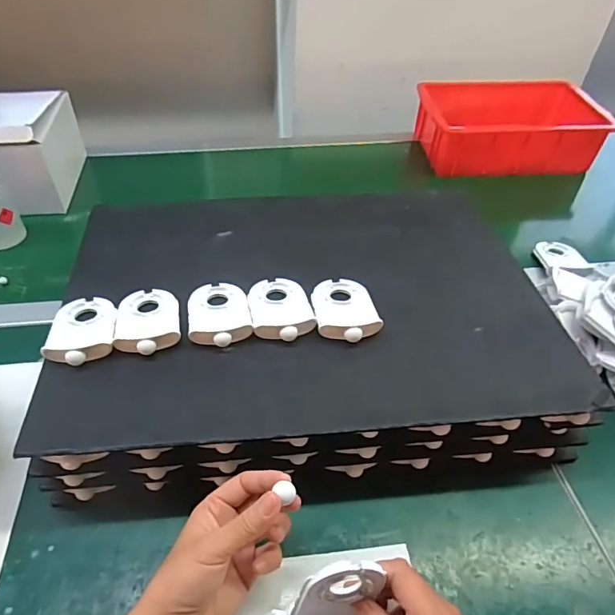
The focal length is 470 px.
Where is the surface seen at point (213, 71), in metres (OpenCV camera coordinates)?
(-0.281, -0.682, 1.431)

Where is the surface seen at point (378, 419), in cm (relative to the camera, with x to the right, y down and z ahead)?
(5.7, 9.2, 37.2)

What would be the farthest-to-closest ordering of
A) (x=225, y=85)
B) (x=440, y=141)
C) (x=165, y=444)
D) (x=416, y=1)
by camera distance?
(x=225, y=85) → (x=416, y=1) → (x=440, y=141) → (x=165, y=444)

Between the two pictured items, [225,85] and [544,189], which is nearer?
[544,189]

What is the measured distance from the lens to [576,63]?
1227 millimetres

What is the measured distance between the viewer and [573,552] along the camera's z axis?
0.38 m

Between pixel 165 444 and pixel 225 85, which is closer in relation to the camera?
pixel 165 444

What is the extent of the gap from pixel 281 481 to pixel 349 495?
0.375 ft

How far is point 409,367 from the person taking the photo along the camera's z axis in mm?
418

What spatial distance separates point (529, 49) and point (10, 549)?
1406mm

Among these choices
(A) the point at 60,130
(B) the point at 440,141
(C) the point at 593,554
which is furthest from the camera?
(B) the point at 440,141

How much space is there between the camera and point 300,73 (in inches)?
45.72

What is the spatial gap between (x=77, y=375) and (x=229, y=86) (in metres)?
1.28

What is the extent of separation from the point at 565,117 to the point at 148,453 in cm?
98.4

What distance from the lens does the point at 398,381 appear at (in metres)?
0.41

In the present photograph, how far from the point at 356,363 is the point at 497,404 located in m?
0.12

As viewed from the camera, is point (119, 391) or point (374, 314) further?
point (374, 314)

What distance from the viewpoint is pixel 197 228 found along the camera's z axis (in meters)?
0.56

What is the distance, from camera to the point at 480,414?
0.38m

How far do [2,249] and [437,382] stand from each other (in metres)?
0.62

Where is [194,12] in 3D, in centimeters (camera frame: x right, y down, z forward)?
(-31.4, -79.9, 135.3)

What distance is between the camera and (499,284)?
0.50 m

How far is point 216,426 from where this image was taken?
358mm
